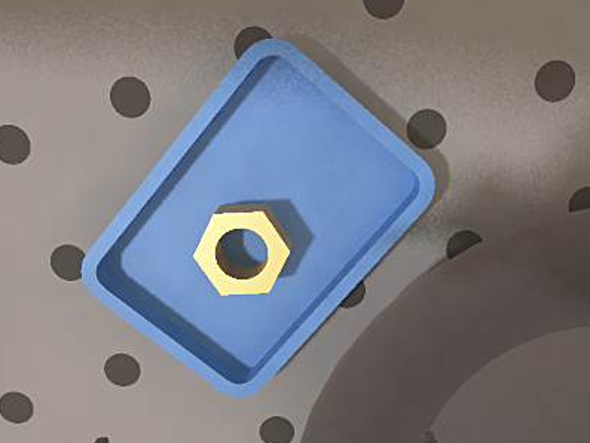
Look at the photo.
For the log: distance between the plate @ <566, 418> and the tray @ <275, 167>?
0.167 m.

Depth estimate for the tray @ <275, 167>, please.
0.251 m.

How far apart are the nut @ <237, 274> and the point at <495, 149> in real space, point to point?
0.114 m.

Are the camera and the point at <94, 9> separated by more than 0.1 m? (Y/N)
Y.

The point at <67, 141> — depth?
0.255 m.

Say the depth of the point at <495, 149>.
0.250 m.

